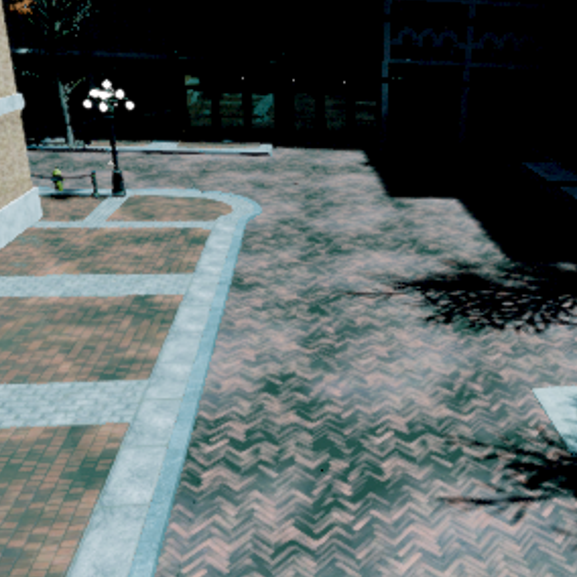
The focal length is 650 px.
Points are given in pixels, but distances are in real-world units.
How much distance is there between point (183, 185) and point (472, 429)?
17674mm

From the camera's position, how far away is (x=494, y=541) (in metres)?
7.78

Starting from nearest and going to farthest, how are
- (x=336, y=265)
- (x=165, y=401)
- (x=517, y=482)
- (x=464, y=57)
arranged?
(x=517, y=482) → (x=165, y=401) → (x=336, y=265) → (x=464, y=57)

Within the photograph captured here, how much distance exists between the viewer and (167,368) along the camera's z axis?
11984mm

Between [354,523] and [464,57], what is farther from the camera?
[464,57]

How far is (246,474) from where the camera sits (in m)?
9.36

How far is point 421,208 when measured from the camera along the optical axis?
2235cm

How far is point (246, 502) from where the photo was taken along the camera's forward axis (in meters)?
8.81

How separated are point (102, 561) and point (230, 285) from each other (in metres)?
8.72

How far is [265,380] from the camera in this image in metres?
11.7

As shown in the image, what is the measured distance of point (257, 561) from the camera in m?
7.84

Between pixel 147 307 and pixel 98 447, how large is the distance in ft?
16.3

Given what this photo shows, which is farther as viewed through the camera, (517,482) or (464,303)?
(464,303)

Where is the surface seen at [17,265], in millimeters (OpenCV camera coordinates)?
(-6296, -564, 17130)

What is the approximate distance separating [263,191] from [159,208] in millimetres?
4194

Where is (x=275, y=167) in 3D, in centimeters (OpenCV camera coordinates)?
(-38, -518, 2842)

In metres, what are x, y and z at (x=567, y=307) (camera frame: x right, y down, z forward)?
(6.51, 0.45, 14.22)

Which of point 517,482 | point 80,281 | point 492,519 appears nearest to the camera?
point 492,519

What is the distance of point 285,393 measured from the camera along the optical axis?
37.1 feet

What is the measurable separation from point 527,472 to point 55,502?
248 inches

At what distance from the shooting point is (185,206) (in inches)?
874

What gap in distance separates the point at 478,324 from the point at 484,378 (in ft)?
7.80

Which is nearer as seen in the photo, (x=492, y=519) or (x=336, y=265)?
(x=492, y=519)
